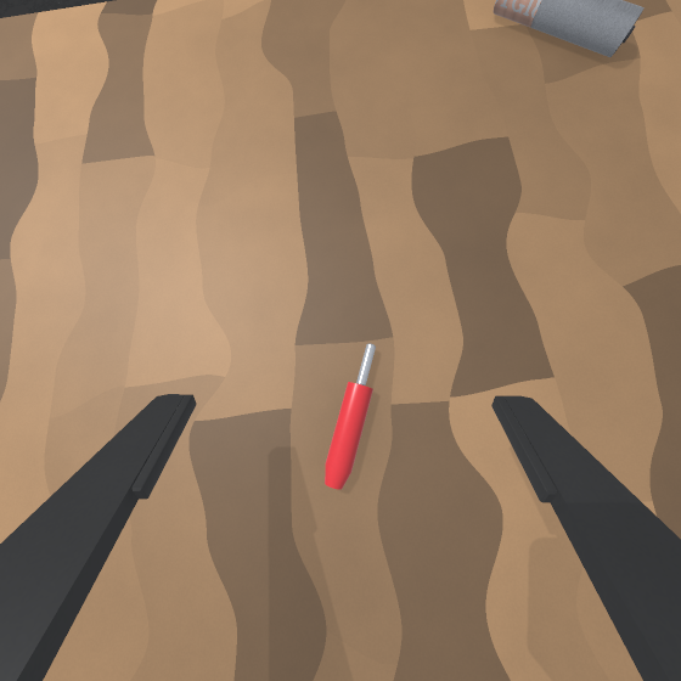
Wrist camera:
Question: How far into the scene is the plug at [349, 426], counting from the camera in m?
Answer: 0.127 m

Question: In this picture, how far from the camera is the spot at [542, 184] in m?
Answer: 0.154 m

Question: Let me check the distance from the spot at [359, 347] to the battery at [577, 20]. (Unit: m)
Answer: 0.191 m

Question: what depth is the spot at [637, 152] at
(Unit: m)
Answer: 0.154 m

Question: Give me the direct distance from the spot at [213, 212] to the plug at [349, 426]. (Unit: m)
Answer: 0.125 m

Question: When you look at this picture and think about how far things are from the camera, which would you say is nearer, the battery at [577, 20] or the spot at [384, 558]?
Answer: The spot at [384, 558]

